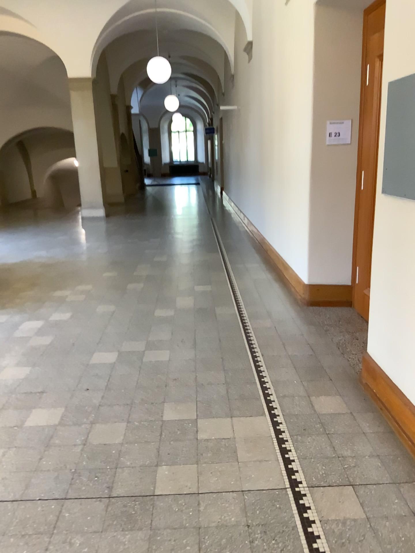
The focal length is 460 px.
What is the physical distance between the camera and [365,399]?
2842 millimetres

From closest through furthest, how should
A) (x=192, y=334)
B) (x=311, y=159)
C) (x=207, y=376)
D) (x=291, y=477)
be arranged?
(x=291, y=477) → (x=207, y=376) → (x=192, y=334) → (x=311, y=159)

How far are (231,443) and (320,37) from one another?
346cm

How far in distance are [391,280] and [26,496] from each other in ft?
7.05

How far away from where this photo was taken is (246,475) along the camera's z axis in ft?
7.25

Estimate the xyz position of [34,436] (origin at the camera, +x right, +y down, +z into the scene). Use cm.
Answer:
(-96, 93, 257)

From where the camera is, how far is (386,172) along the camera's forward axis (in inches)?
100

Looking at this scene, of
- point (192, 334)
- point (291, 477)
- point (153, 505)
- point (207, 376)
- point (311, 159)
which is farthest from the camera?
point (311, 159)

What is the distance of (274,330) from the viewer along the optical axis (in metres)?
3.95

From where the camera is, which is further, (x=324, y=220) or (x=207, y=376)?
(x=324, y=220)

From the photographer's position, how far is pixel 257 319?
4203mm

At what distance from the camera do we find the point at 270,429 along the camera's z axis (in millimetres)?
2559

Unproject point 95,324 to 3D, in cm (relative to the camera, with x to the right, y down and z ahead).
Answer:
(-102, 49, 423)

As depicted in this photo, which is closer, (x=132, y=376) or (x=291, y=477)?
(x=291, y=477)

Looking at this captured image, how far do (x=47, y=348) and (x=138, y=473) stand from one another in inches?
72.0

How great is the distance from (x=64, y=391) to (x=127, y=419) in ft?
1.95

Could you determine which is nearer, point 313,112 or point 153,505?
point 153,505

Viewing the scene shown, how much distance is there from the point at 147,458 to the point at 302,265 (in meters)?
2.75

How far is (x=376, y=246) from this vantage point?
275 cm

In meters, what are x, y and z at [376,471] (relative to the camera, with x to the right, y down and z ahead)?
(0.81, 0.96, 2.21)

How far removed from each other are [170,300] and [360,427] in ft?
8.63

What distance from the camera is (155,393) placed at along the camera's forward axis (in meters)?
3.00

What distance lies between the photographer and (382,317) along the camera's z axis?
8.95ft
